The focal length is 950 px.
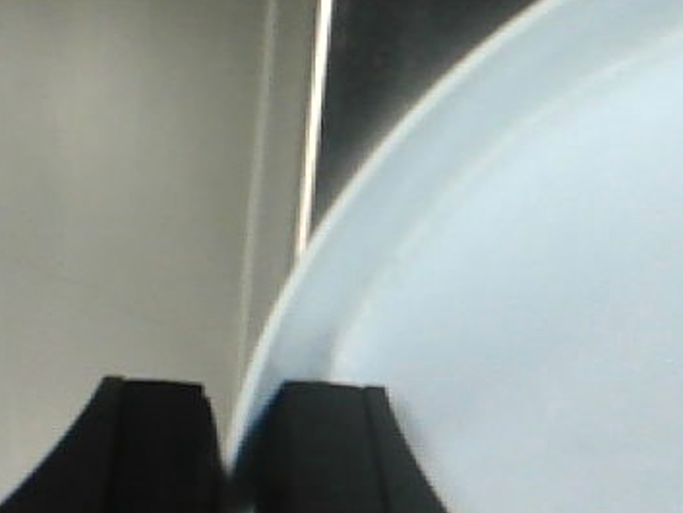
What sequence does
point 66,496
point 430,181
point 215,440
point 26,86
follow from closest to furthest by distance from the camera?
1. point 66,496
2. point 215,440
3. point 430,181
4. point 26,86

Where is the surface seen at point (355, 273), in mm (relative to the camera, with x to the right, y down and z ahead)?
(2, 3, 142)

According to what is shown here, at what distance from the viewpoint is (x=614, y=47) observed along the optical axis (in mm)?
146

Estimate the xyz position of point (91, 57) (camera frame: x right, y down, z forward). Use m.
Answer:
(-0.244, -0.196, 0.911)

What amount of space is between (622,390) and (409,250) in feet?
0.121

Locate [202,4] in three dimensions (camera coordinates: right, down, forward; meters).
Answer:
(-0.135, -0.244, 0.911)

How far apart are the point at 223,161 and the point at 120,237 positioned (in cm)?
12.6

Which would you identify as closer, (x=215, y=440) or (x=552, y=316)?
(x=215, y=440)

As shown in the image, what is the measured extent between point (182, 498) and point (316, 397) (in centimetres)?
2.9

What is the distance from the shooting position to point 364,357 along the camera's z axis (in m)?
0.144

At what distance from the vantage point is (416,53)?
0.142m

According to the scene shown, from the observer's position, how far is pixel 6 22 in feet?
2.965

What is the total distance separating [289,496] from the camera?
0.330 ft

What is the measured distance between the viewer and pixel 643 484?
0.491 feet

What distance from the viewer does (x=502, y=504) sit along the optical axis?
148 mm

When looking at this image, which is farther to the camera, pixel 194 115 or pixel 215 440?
pixel 194 115

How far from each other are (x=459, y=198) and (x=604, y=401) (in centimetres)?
3.7

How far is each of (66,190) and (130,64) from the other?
0.139m

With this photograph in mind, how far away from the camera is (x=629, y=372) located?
148 millimetres

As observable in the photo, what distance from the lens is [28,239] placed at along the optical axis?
3.018ft

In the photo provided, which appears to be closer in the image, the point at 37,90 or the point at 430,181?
the point at 430,181

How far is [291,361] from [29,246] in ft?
2.754

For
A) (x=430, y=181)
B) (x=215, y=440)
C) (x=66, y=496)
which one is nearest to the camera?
(x=66, y=496)
